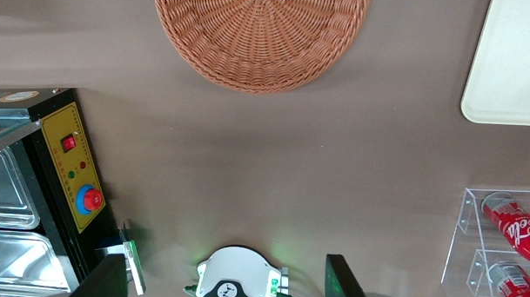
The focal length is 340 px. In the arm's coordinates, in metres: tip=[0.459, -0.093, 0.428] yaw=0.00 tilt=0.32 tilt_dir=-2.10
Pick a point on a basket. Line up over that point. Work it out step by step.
Basket: at (262, 12)
Going straight down, the gripper lands at: (285, 78)
Gap right in the image ≈ -0.040 m
Gap up in the image ≈ 0.091 m
Image right, in the arm's axes = (cos(yaw), sin(yaw)) = (cos(0.00), sin(0.00)) = (1.000, 0.000)
Image up, in the arm's axes = (-sin(yaw), cos(yaw)) = (0.000, 1.000)
Move = gap right · image right + gap up · image up = -0.040 · (1.000, 0.000) + 0.091 · (0.000, 1.000) = (-0.040, 0.091) m
Goal = tip + move = (0.459, -0.093) + (-0.040, 0.091) = (0.419, -0.002) m
Length of the move = √((-0.040)² + 0.091²) = 0.099 m
Lined up to begin with (within 0.02 m)? 0.099 ≥ 0.02, so no
